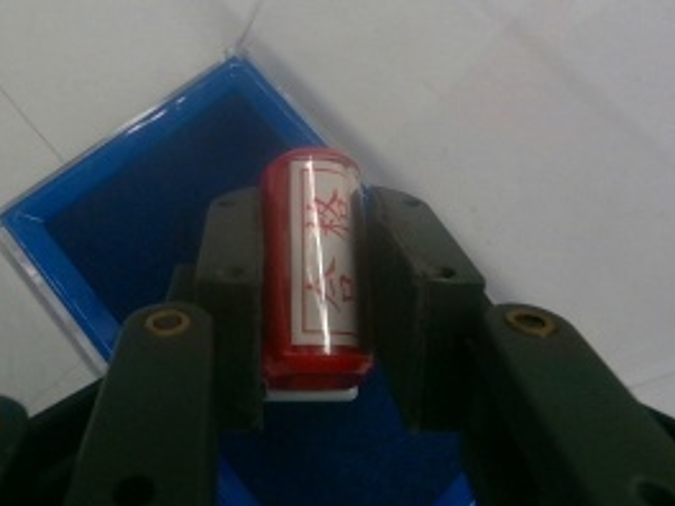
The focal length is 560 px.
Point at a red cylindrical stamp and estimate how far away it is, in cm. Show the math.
Pixel: (315, 359)
Edges: (314, 149), (317, 389)
Size in the image = sqrt((317 - 314)^2 + (389 - 149)^2) = 240 px
Physical size ≈ 4.0 cm
Distance = focal length * physical size / size in the image = 560 * 4.0 / 240 = 9.3 cm
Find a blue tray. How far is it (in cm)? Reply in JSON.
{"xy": [100, 228], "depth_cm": 14.6}
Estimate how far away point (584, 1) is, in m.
0.208
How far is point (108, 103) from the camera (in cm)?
17.6
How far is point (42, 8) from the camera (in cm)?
18.5
